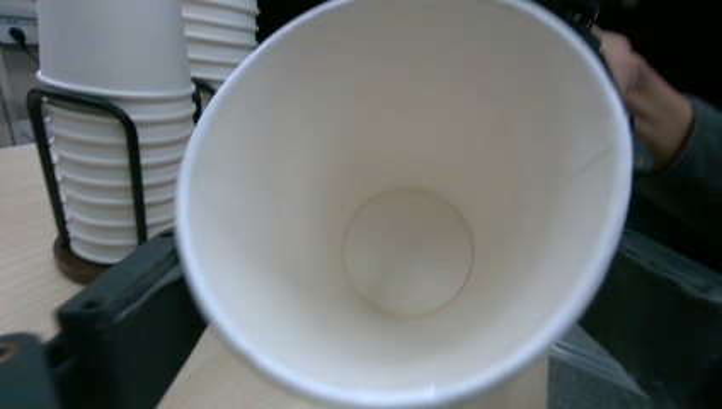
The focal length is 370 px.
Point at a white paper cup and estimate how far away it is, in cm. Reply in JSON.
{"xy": [399, 217], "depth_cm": 15.6}
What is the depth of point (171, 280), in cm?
7.4
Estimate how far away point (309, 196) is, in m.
0.122
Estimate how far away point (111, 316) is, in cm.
6.1
